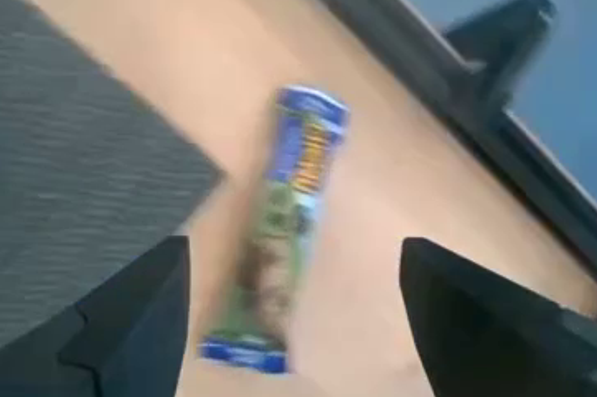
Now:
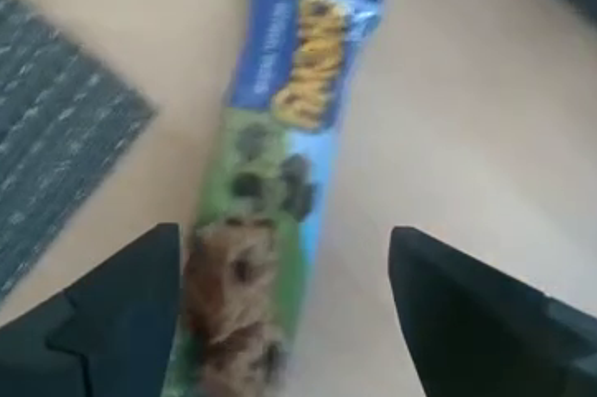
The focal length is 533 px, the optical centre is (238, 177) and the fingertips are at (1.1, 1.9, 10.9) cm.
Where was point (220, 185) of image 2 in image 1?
[261, 218]
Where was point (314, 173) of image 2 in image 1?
[310, 214]
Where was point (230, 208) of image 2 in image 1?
[266, 229]
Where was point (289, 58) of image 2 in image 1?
[297, 156]
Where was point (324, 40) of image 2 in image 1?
[314, 147]
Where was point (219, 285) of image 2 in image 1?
[259, 264]
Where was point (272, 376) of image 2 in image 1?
[283, 311]
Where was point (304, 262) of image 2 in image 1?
[303, 257]
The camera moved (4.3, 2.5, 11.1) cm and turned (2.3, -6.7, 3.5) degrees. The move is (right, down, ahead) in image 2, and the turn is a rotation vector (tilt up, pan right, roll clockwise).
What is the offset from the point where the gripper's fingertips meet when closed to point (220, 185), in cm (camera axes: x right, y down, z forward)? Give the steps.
Match in image 1: (261, 218)
Lens distortion: small
With the camera's turn undone = (261, 218) rotated by (-2.3, 6.7, -3.5) degrees = (327, 237)
Parallax in x = 327 − 220 = 107 px
Pixels from centre = 327 − 238 = 89 px
Depth = (focal length × move right − pixels from centre × move ahead) / parallax = (533 × 4.3 − 89 × 11.1) / 107 = (2291.9 − 987.9) / 107 = 1304 / 107 = 12.2 cm
Right of the camera = (x − centre x) × depth / focal length = (220 − 238) × 12.2 / 533 = -0.4 cm
Down from the camera = (y − centre y) × depth / focal length = (185 − 177) × 12.2 / 533 = 0.2 cm
Offset = (right, down, depth) − fingertips = (-0.4, 0.2, 12.2) − (1.1, 1.9, 10.9) = (-1.5, -1.7, 1.3) cm
Between the fingers? no
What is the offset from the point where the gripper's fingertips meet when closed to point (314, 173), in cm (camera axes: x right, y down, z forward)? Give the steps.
Match in image 1: (310, 214)
Lens distortion: small
With the camera's turn undone = (310, 214) rotated by (-2.3, 6.7, -3.5) degrees = (378, 230)
Parallax in x = 378 − 314 = 64 px
Pixels from centre = 378 − 238 = 140 px
Depth = (focal length × move right − pixels from centre × move ahead) / parallax = (533 × 4.3 − 140 × 11.1) / 64 = (2291.9 − 1554) / 64 = 737.9 / 64 = 11.5 cm
Right of the camera = (x − centre x) × depth / focal length = (314 − 238) × 11.5 / 533 = 1.6 cm
Down from the camera = (y − centre y) × depth / focal length = (173 − 177) × 11.5 / 533 = -0.1 cm
Offset = (right, down, depth) − fingertips = (1.6, -0.1, 11.5) − (1.1, 1.9, 10.9) = (0.5, -2.0, 0.6) cm
Between the fingers? maybe
